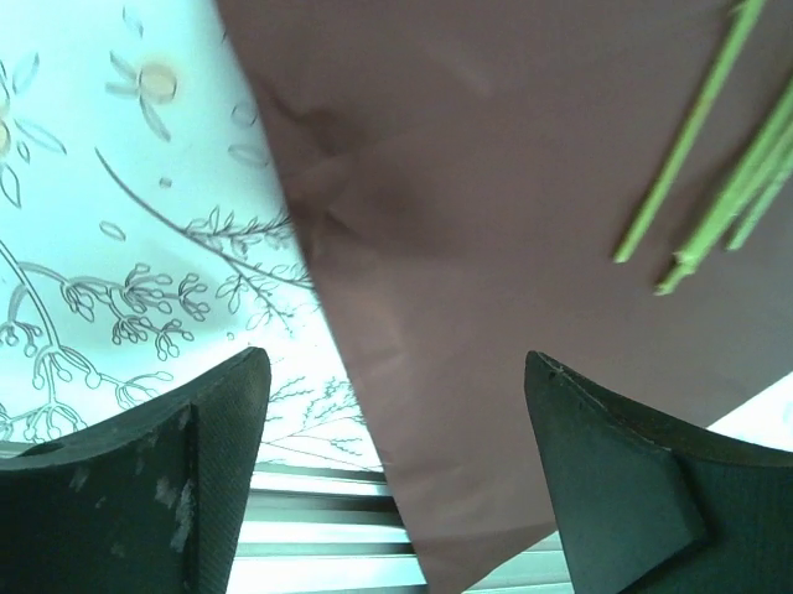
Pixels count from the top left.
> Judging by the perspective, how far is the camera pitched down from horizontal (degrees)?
55
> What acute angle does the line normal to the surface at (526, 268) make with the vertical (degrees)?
0
